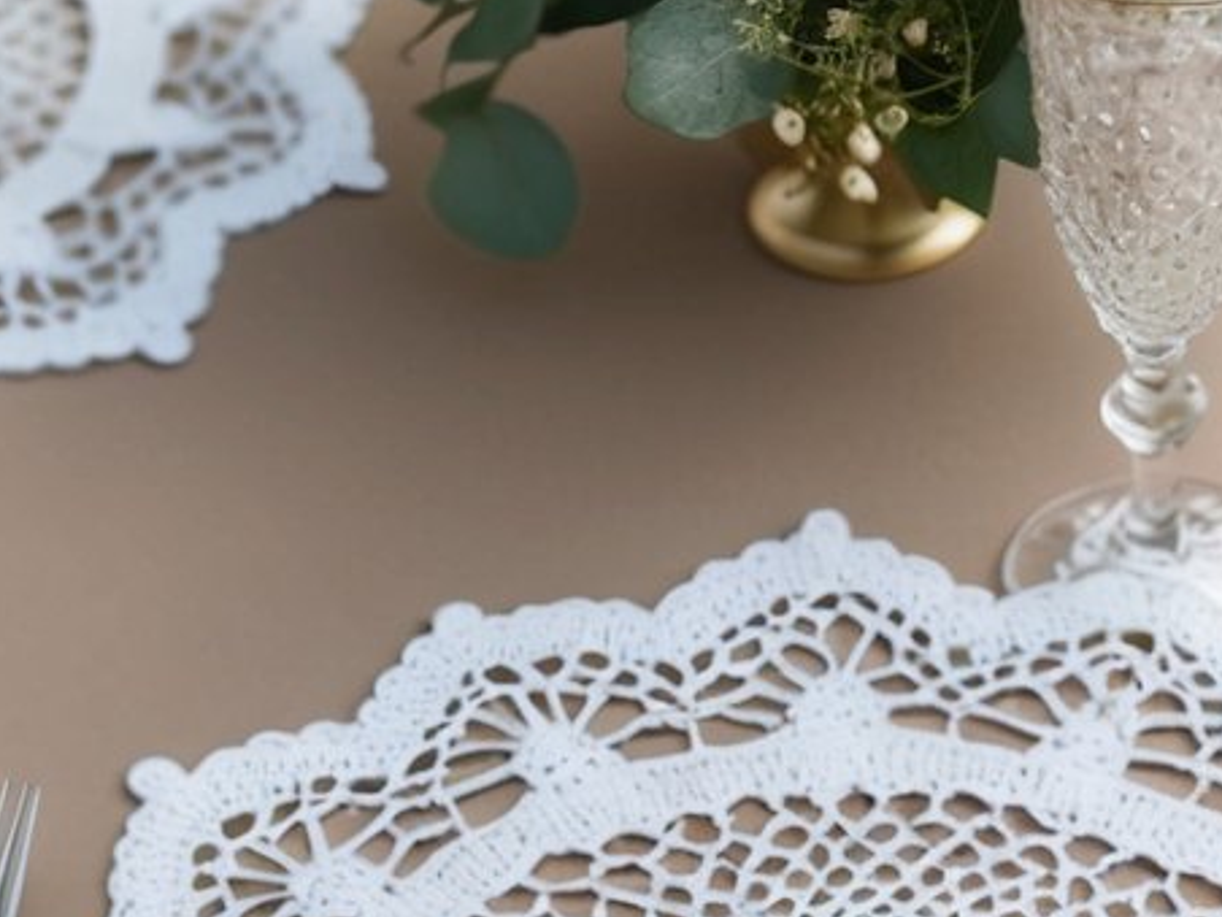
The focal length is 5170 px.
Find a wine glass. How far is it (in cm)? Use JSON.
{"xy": [1158, 158], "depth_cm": 118.2}
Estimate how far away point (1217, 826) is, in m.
1.196
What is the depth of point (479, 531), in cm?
127.9
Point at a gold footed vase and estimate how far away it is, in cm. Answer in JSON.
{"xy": [852, 220], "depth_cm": 134.9}
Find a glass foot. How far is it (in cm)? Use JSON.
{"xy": [1185, 553], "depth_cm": 126.1}
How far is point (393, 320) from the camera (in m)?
1.342
